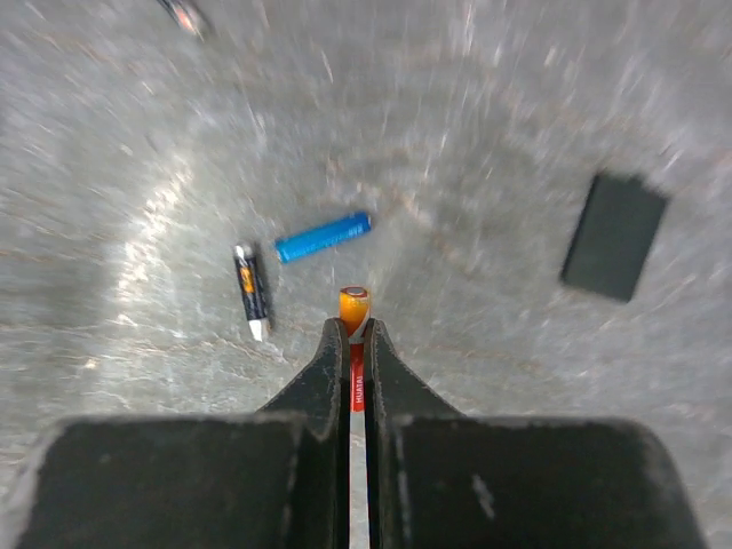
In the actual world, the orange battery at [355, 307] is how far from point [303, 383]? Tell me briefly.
1.8 inches
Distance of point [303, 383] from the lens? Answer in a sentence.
That's 3.7 inches.
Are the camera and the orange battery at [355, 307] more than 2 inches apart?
yes
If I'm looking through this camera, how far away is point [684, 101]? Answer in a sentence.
I'd say 8.3 inches.
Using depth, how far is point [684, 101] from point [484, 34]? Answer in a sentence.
They're about 4.1 inches apart.
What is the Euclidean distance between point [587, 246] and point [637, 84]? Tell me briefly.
Straight line: 3.1 inches.
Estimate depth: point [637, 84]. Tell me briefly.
Close to 8.2 inches.
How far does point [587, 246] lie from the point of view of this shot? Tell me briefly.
Maybe 8.3 inches.
